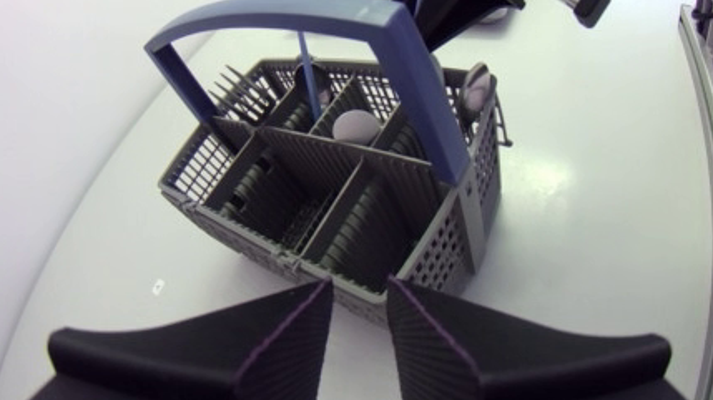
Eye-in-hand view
Q1. farther from camera: the surface at (265, 0) than the surface at (319, 65)? (Y/N)
A1. N

Q2. farther from camera: the surface at (118, 239) than the surface at (657, 253)? (Y/N)
A2. Y

Q3. Has the surface at (632, 158) got more than 40 cm of space between it and the camera? (Y/N)
A3. N

Q4. How far away from the viewer does the surface at (273, 206) sit, in cm? A rough figure will do. Digits only.
A4. 30

Q5. What's the distance to the surface at (333, 92) from the camera position, in cm? A rough figure will do. Digits only.
A5. 30

